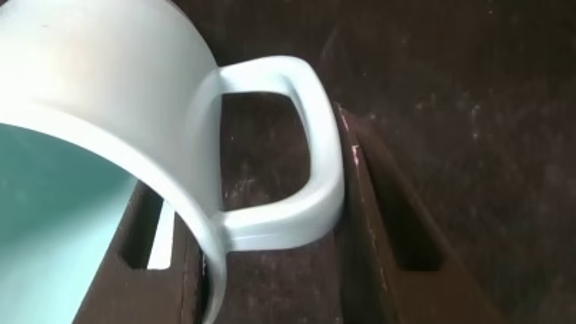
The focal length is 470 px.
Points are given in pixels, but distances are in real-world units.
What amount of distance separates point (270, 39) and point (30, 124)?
0.406ft

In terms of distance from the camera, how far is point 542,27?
0.563ft

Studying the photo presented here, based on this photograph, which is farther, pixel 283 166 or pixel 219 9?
pixel 283 166

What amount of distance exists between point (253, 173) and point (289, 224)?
0.363 ft

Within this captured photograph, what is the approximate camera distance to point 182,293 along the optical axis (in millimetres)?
71

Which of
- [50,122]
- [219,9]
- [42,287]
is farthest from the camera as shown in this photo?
[219,9]

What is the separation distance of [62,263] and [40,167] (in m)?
0.031

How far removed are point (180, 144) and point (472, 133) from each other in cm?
13.6

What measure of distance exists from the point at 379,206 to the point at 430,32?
100mm

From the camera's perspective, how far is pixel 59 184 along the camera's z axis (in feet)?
0.451

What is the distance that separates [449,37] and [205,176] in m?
0.123

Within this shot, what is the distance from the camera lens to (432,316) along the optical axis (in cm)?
7.1

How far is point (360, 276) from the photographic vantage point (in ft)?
0.282

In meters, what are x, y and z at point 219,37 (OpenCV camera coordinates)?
(-0.027, -0.048, 0.177)

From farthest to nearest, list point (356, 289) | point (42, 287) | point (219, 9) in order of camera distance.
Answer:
point (219, 9)
point (42, 287)
point (356, 289)

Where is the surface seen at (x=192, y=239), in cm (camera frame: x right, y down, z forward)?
(-1.6, 1.3, 7.9)

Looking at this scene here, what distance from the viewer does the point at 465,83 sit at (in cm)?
17.9

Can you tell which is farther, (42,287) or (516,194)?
(516,194)

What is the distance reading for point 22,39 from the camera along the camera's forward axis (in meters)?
0.082

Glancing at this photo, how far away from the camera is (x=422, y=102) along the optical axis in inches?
7.17

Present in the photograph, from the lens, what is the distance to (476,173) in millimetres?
190

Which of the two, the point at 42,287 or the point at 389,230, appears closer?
the point at 389,230

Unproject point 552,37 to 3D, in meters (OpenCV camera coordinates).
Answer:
(0.092, -0.044, 0.173)
